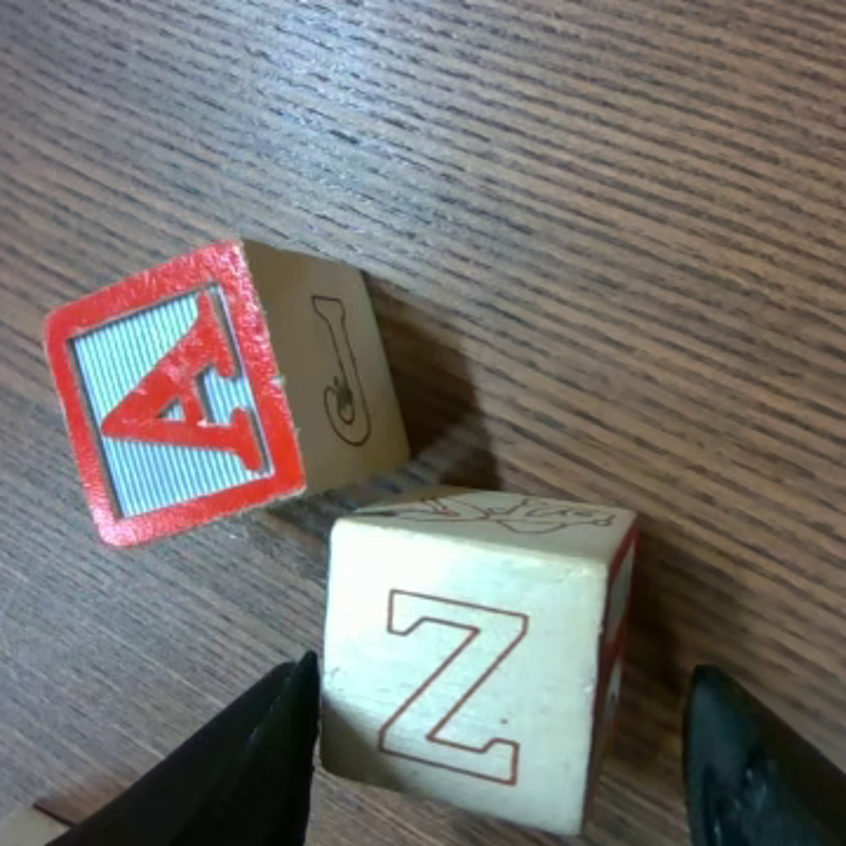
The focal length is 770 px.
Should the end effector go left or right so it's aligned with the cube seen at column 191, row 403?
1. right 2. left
2
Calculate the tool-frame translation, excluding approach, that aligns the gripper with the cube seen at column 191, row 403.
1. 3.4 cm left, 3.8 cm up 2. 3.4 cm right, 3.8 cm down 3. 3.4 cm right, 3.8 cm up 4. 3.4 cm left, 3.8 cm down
1
